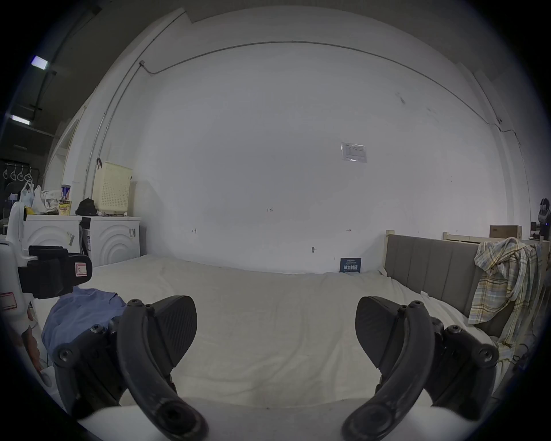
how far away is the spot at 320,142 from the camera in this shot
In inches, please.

46.7 inches

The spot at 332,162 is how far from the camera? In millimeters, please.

1179 millimeters

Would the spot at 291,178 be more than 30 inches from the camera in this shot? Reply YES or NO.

YES

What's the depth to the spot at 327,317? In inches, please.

21.1 inches

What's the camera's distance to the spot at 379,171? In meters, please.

1.140 meters

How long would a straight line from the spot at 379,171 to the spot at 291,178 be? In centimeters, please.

74.7 centimeters

